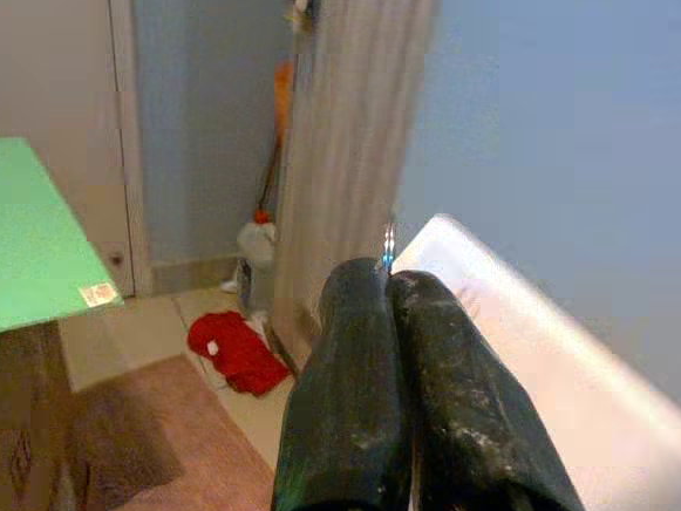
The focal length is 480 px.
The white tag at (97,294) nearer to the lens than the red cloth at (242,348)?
Yes
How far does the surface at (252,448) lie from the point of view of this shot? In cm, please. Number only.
90.8
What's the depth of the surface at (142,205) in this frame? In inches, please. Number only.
45.0
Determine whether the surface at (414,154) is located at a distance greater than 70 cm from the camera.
No
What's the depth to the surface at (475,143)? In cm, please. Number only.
32.4
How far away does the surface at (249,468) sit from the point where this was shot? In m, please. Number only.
0.874
